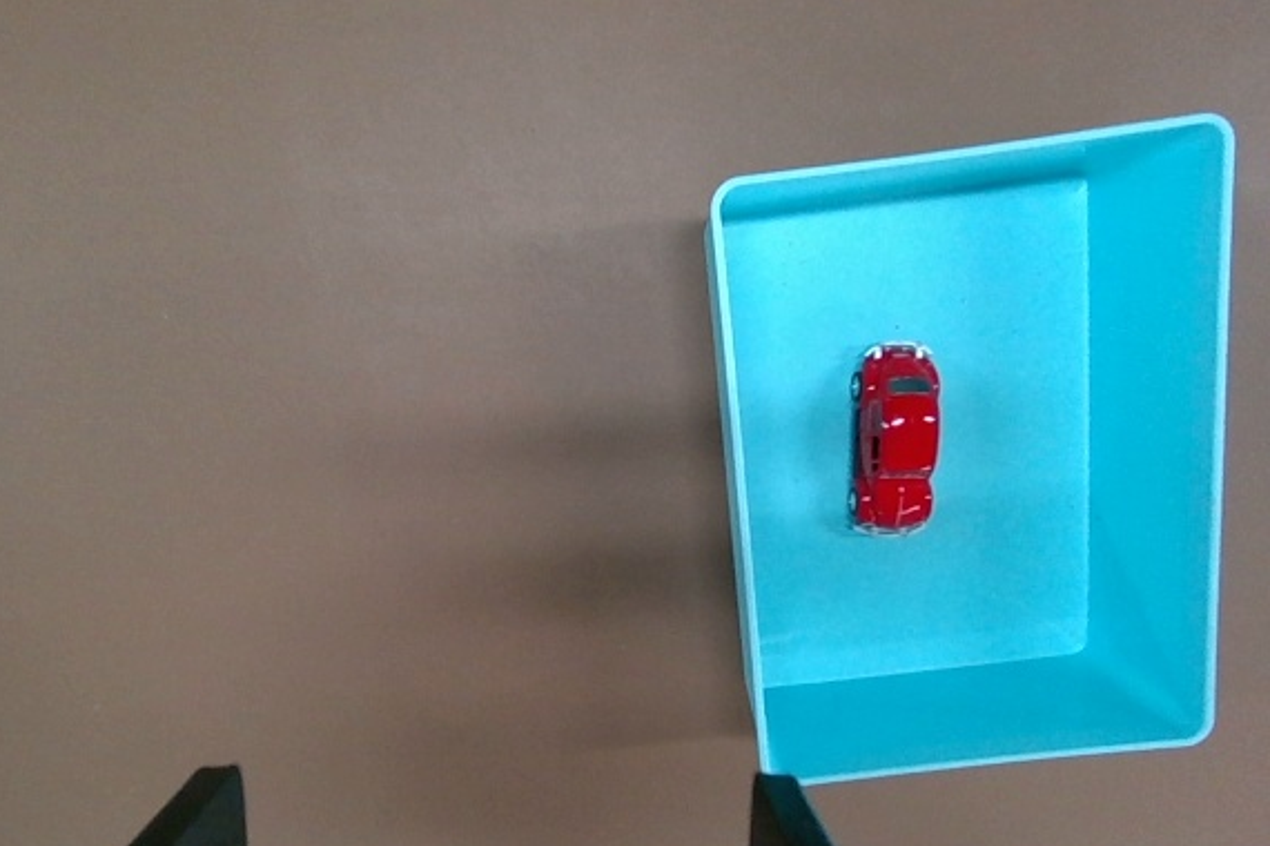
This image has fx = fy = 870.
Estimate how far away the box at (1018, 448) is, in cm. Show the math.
Actual span ≈ 24.2 cm
Endpoints: (728, 477), (1225, 428)
Apparent span = √((1225 − 728)² + (477 − 428)²) = 499 px
Distance = focal length × actual span / apparent span = 870 × 24.2 / 499 = 42.2 cm
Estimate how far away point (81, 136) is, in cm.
50.7
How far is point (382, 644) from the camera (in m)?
0.566
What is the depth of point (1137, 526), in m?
0.485
